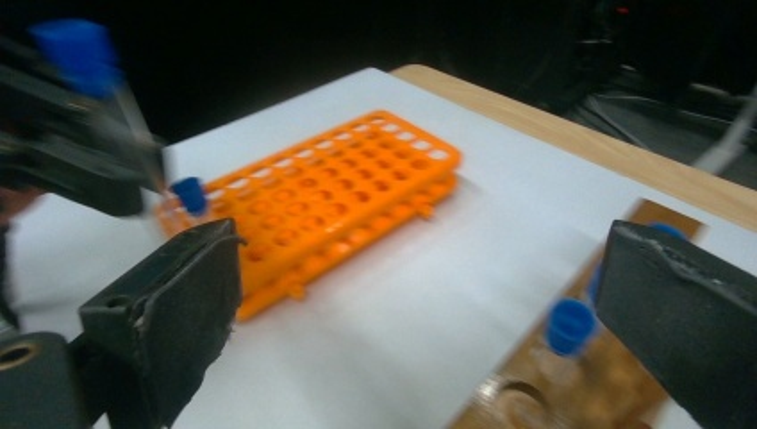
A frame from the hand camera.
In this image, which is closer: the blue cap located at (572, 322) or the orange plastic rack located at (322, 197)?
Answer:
The blue cap.
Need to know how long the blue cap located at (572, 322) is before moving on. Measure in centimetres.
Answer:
2.1 cm.
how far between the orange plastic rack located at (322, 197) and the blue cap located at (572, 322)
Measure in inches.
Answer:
8.8 in.
